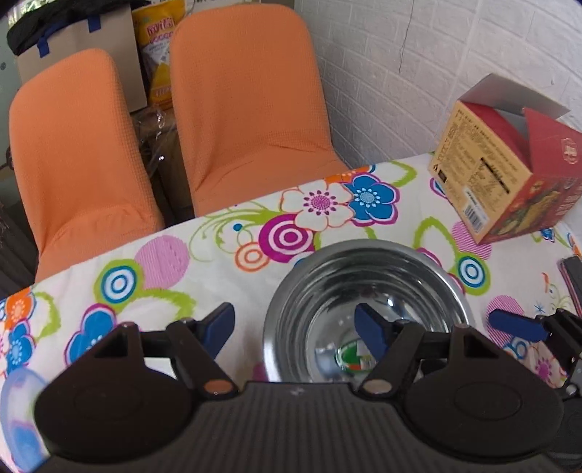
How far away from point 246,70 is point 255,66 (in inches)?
0.93

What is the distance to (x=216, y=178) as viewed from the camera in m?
0.628

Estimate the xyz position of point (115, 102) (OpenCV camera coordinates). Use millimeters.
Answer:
(-382, -287, 405)

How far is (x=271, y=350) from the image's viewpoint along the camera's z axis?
14.7 cm

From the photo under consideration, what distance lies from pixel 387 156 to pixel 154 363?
2.346 feet

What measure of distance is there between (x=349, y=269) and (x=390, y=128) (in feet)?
1.942

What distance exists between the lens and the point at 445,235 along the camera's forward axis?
261 mm

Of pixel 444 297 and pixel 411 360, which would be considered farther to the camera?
pixel 444 297

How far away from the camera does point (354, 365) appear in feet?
0.604

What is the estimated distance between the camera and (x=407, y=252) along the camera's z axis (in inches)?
7.39

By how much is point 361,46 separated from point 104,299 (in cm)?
79.3

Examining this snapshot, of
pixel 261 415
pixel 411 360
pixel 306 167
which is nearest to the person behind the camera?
pixel 261 415

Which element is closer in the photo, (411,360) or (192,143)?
(411,360)

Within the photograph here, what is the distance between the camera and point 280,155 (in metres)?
0.686

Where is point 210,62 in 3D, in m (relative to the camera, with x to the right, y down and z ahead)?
(-0.202, -0.401, 0.485)

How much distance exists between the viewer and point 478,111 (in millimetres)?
222

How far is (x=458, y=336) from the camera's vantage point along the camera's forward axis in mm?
83

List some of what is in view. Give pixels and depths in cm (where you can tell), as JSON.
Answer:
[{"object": "dark phone", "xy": [573, 277]}, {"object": "red cracker box", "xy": [509, 175], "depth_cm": 19.1}, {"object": "translucent blue bowl", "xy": [18, 400]}, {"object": "steel bowl", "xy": [367, 287]}]
